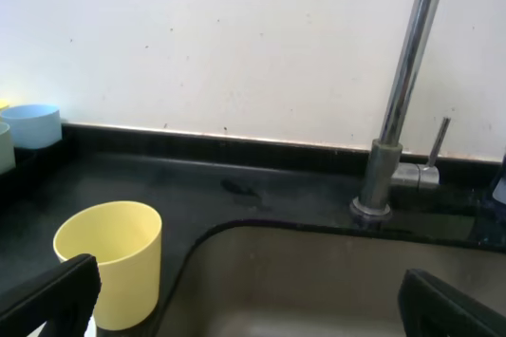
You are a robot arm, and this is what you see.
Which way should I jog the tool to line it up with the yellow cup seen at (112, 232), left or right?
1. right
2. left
2
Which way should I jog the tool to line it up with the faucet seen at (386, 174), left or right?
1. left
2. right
2
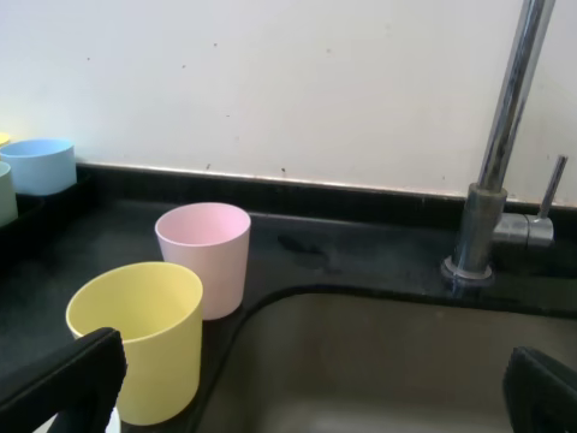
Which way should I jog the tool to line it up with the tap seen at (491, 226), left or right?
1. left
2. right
2
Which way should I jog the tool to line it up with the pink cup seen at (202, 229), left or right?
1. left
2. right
1
